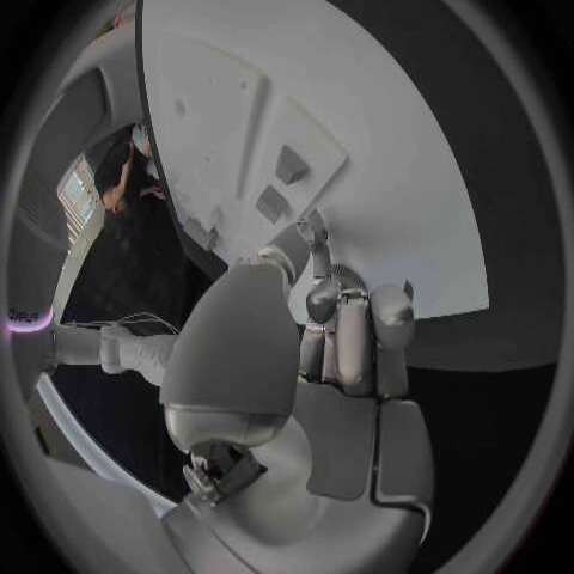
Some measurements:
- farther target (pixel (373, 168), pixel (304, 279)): Pixel (304, 279)
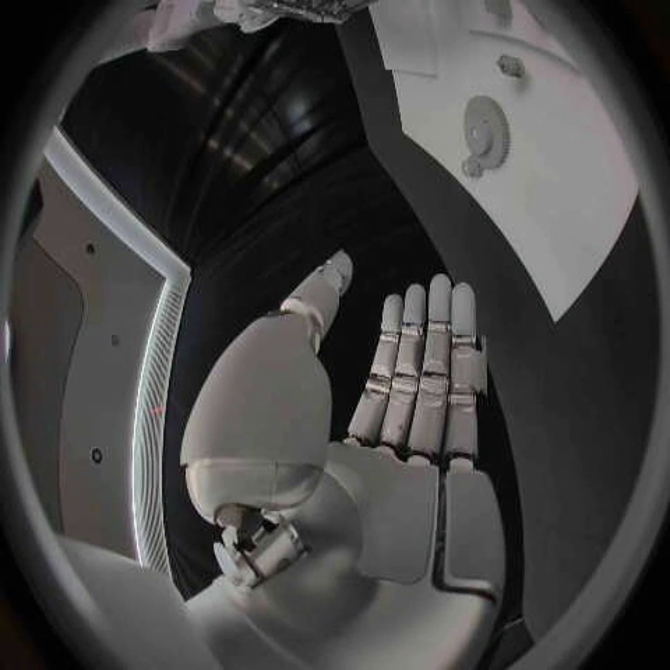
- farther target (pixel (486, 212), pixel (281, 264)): Pixel (281, 264)
